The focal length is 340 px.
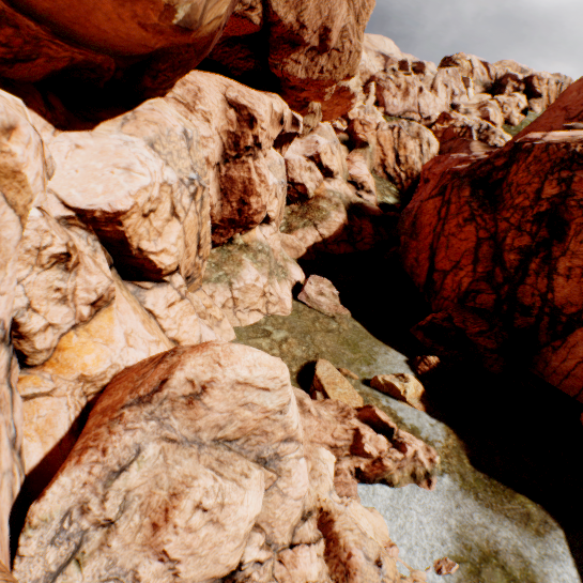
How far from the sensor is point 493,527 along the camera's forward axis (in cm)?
1171

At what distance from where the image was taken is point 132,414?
22.1 feet

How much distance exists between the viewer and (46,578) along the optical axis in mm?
5351

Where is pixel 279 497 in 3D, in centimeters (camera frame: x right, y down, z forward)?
(-30, 474, 806)

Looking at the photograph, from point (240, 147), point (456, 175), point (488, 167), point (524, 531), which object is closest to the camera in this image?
point (524, 531)

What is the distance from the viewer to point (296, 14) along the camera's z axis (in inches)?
703

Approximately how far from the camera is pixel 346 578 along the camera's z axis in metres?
8.36

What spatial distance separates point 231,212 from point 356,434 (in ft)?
38.4

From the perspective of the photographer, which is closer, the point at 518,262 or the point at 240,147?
the point at 240,147

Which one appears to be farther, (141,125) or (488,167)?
(488,167)

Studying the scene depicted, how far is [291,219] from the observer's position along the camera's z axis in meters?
29.7

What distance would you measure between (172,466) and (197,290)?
34.2 feet

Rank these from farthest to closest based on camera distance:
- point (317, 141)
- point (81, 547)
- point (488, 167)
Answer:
point (317, 141) → point (488, 167) → point (81, 547)

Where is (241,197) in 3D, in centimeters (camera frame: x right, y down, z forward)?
(-260, -484, 1718)

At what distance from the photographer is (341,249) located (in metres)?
29.0

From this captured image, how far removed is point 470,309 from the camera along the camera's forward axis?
19.7m

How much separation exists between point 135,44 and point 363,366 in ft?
51.7

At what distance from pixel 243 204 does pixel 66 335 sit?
11.2m

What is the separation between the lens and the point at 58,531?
221 inches

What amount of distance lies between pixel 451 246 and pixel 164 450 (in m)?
21.3

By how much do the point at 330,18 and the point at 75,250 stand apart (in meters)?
20.3

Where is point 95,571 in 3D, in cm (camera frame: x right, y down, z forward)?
(-328, 466, 569)

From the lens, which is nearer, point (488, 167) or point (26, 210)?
point (26, 210)
